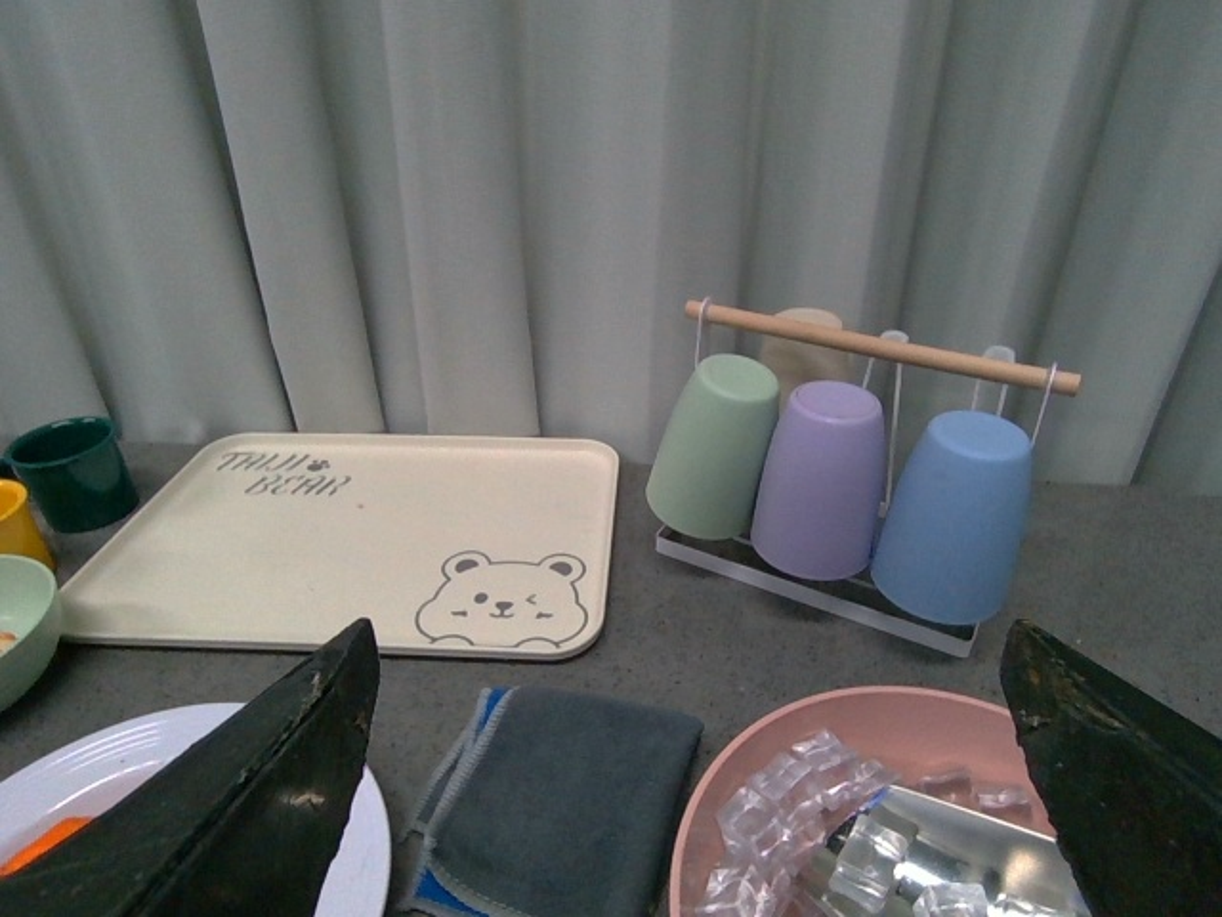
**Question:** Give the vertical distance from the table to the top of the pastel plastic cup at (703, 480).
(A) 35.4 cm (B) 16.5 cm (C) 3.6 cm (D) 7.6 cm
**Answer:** B

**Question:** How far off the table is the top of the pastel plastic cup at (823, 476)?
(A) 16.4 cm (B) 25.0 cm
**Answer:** A

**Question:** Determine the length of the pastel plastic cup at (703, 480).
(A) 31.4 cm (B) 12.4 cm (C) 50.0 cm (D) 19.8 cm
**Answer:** B

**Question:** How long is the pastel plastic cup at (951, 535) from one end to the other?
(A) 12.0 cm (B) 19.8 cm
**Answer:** A

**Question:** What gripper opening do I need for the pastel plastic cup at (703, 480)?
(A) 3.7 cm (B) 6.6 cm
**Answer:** B

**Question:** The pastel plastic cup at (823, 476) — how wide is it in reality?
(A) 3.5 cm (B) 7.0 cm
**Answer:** B

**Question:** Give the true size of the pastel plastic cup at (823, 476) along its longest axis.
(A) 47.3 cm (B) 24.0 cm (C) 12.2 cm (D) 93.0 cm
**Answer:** C

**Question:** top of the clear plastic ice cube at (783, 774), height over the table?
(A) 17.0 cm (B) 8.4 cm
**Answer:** B

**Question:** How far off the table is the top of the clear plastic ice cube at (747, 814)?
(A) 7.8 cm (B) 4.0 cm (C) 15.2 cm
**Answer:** A

